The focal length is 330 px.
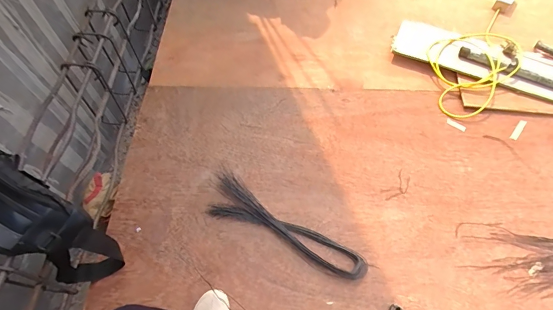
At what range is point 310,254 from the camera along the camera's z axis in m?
0.837

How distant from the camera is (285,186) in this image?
93.9 centimetres

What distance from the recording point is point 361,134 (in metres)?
1.031

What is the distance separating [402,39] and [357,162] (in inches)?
21.59

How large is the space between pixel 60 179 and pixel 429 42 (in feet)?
4.268

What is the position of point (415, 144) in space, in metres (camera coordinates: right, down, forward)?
(0.422, -0.031, 1.008)

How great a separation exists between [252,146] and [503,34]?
1.063 metres

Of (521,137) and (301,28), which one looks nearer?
(521,137)

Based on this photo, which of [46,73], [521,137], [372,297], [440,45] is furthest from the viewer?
[440,45]

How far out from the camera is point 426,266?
0.823 meters

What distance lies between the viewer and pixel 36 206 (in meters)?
0.613

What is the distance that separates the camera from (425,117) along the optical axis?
105.8 cm

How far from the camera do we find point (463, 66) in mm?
1137

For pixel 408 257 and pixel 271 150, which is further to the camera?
pixel 271 150

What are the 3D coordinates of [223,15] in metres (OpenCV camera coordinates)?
(-0.215, -0.567, 1.347)

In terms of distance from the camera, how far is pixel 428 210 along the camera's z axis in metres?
0.898

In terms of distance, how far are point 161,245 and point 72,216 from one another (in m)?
0.272

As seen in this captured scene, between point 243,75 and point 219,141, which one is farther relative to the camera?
point 243,75

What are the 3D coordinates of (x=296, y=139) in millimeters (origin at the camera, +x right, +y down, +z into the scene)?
(61, -47, 1023)

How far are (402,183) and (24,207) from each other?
0.886 meters

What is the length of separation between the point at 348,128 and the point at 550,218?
1.941 ft

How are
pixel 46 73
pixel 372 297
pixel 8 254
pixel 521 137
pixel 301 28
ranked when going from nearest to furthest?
1. pixel 8 254
2. pixel 372 297
3. pixel 46 73
4. pixel 521 137
5. pixel 301 28

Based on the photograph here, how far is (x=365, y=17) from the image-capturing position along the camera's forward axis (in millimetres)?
1341
